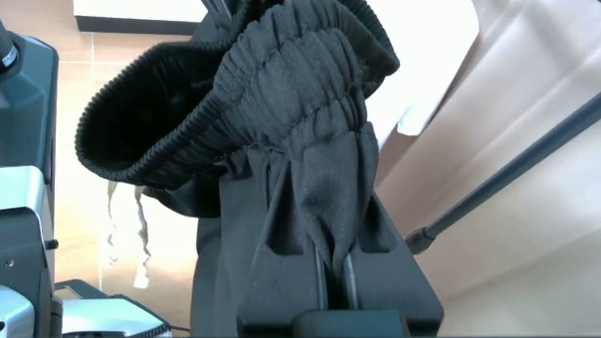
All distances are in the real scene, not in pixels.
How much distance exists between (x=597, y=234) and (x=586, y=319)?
14.9 centimetres

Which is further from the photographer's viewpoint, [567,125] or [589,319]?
[589,319]

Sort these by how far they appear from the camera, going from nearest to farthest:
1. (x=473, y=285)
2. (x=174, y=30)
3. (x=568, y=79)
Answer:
1. (x=568, y=79)
2. (x=473, y=285)
3. (x=174, y=30)

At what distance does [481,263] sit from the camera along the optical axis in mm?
703

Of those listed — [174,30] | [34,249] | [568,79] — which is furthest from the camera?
[174,30]

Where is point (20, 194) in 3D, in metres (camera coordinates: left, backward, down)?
(0.285, -0.314, 0.026)

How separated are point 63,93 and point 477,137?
1.662 meters

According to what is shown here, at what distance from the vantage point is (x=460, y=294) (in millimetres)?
776

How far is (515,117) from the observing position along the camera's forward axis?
0.579 meters

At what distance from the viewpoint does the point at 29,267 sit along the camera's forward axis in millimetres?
308

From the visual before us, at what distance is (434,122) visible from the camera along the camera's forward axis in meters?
0.747

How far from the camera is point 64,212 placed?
114.5cm

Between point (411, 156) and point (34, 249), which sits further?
point (411, 156)

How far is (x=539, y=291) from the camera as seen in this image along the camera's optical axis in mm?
598

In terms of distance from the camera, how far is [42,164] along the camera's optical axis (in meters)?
0.343

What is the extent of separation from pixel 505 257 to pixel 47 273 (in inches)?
29.68

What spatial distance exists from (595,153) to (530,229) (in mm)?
168

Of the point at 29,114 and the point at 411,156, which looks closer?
the point at 29,114

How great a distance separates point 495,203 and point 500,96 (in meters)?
0.212

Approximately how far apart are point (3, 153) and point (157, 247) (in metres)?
0.924

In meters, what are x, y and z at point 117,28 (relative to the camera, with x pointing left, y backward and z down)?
(1.034, -1.763, -0.798)

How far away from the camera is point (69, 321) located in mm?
806

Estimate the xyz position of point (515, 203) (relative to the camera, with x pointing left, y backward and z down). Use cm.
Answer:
(-41.1, -61.2, 6.5)
